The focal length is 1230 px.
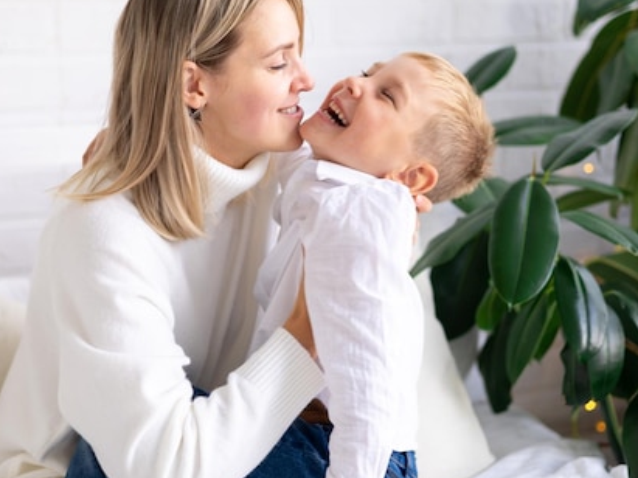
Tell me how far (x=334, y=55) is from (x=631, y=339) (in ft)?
2.59

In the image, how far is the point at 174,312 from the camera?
5.08 feet

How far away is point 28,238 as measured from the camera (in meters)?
2.12

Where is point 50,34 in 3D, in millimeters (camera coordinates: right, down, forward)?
(-456, -347, 2088)

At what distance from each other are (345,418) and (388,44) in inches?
47.3

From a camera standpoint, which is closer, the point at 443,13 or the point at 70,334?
the point at 70,334

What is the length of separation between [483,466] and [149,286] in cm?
82

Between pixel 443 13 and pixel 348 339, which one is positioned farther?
pixel 443 13

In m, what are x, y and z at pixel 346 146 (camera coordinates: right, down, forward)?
(0.03, -0.11, 1.52)

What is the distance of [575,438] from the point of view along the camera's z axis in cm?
231

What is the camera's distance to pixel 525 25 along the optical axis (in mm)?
2516

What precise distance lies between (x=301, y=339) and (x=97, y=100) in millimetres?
883

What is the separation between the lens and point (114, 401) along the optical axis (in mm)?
1364

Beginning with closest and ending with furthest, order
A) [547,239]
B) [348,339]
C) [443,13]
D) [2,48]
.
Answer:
[348,339]
[547,239]
[2,48]
[443,13]

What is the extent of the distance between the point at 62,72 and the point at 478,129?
33.1 inches

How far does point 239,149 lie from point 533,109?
1.18 meters

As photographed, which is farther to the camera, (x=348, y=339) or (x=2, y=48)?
(x=2, y=48)

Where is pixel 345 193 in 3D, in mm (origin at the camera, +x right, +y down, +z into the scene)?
(30, -52, 1401)

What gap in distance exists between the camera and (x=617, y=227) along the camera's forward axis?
6.15 ft

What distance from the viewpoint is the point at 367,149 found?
1519 millimetres

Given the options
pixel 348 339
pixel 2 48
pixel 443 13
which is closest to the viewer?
pixel 348 339

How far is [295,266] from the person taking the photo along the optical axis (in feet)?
4.96

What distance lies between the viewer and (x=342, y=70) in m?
2.33
